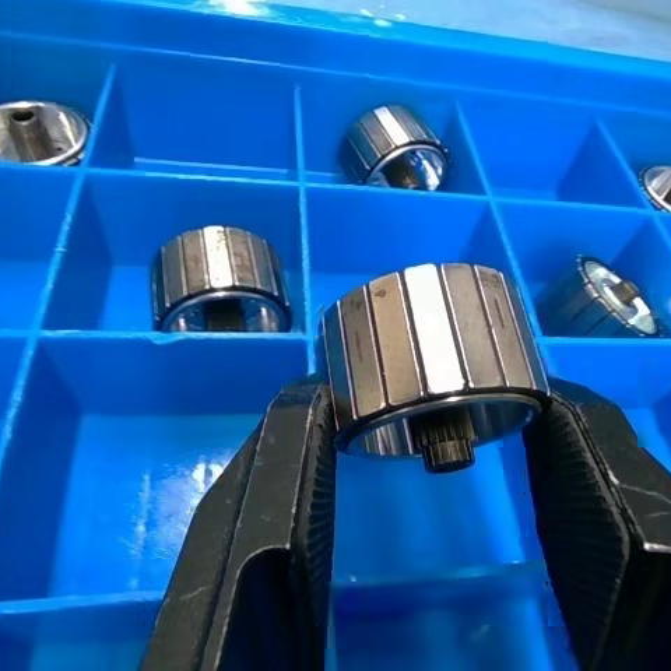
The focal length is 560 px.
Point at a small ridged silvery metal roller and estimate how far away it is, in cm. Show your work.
Position in the image: (429, 357)
Edge pixels: (332, 390), (535, 346)
Apparent span = √((535 - 332)² + (390 - 346)²) = 208 px
Real span ≈ 3.2 cm
Depth = focal length · real span / apparent span = 560 · 3.2 / 208 = 8.6 cm
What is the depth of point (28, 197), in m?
0.131
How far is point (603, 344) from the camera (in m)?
0.132
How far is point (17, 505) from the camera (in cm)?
9.6
